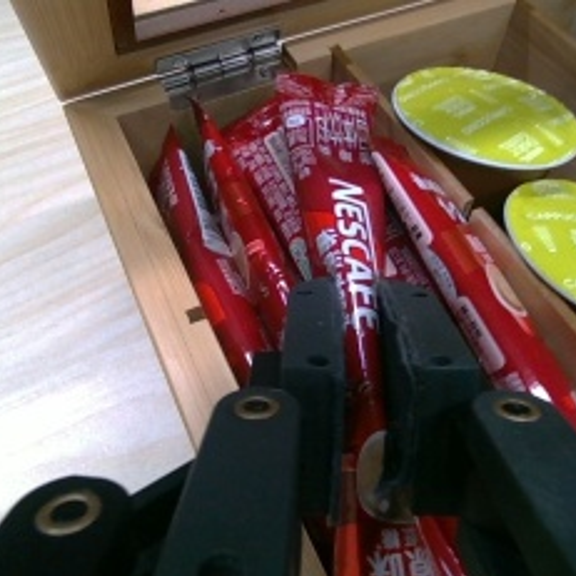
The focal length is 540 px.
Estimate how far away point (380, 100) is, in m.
0.15
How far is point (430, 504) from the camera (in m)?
0.07
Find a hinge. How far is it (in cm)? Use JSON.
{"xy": [220, 68], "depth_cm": 15.3}
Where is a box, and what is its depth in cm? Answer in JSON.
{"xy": [352, 41], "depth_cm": 16.3}
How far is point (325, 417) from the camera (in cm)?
7.5
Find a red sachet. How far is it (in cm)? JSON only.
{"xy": [263, 263], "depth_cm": 11.3}
